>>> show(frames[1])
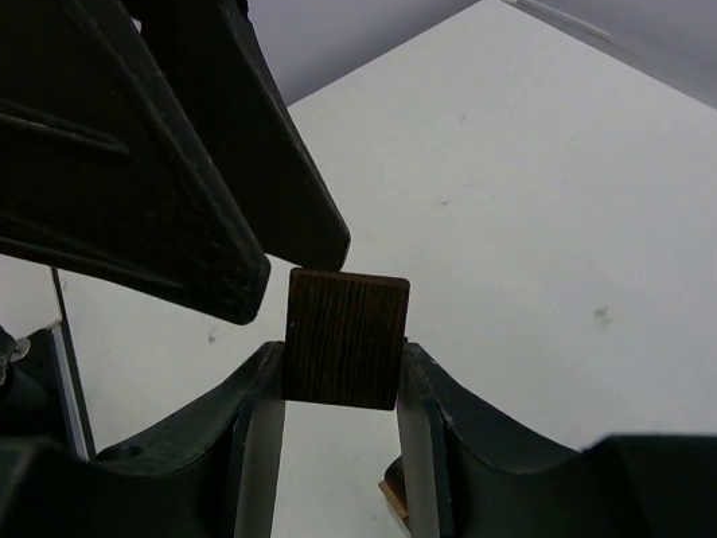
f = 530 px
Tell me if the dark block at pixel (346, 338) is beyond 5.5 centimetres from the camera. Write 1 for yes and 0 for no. 1
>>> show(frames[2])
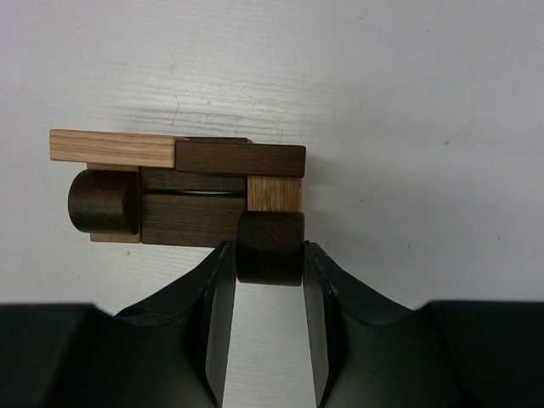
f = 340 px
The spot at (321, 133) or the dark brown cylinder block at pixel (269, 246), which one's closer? the dark brown cylinder block at pixel (269, 246)
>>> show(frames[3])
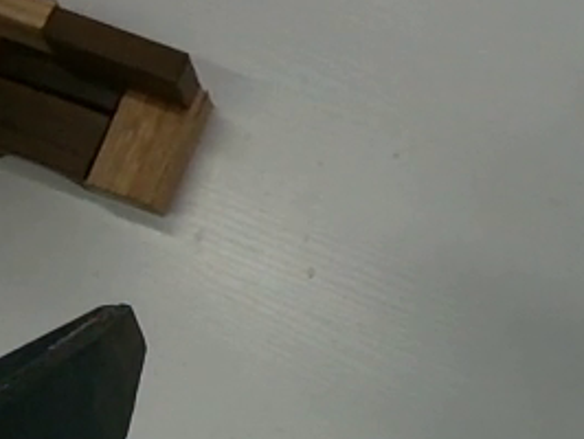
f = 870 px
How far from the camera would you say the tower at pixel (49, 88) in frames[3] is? 38.5 centimetres
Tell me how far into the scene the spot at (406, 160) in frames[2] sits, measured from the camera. 20.6 centimetres
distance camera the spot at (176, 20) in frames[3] 42.1 centimetres
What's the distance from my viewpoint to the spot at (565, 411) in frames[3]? 36.9 centimetres
